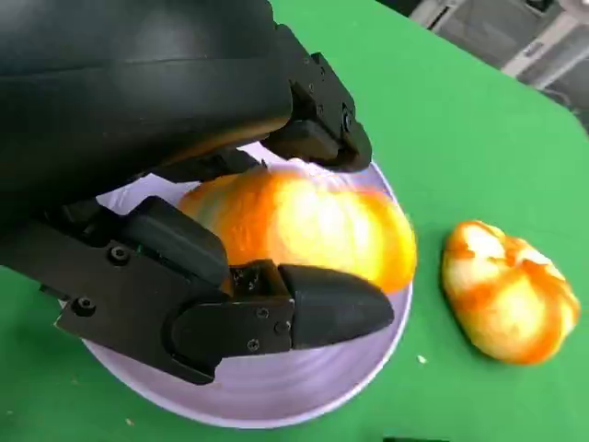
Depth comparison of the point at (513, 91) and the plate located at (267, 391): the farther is the point at (513, 91).
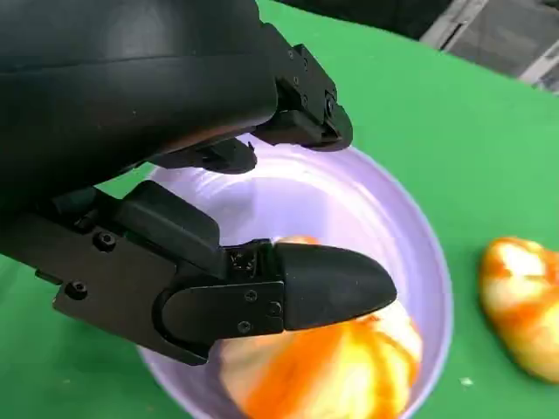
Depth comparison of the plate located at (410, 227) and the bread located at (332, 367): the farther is the plate.
